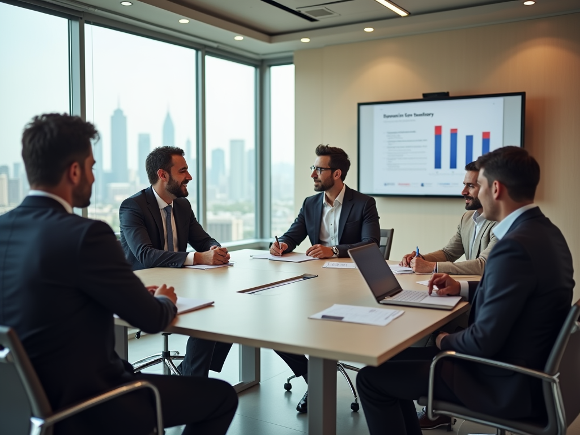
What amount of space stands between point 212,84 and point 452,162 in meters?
2.85

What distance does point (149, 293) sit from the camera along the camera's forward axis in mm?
1936

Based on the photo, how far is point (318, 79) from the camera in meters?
6.55

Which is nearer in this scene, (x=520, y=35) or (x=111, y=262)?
(x=111, y=262)

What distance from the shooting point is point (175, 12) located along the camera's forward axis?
5.15m

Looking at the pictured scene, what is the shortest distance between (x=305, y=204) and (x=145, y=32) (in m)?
2.56

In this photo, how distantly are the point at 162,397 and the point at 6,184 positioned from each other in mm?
3232

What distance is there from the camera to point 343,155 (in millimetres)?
4516

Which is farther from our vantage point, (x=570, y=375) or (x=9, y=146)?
(x=9, y=146)

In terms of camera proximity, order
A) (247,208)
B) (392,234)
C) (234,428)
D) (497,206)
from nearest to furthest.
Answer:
(497,206)
(234,428)
(392,234)
(247,208)

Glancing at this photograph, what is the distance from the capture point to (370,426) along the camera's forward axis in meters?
2.27

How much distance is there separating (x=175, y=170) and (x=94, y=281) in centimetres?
222

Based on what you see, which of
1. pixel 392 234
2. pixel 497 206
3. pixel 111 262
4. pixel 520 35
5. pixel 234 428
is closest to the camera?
pixel 111 262

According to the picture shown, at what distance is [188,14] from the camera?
5293 mm

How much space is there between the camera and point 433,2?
17.0ft

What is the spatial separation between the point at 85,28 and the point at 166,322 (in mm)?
3901

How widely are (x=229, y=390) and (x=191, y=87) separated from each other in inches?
189

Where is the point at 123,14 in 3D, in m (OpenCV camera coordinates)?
(-1.51, -1.83, 5.17)

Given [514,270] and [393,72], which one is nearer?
[514,270]

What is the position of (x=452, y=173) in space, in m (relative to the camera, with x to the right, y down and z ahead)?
(1.62, -0.44, 5.71)

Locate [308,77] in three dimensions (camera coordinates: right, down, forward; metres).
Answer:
(0.21, -1.61, 6.62)

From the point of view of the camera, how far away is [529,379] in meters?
2.00

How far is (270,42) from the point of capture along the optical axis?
6.37 meters
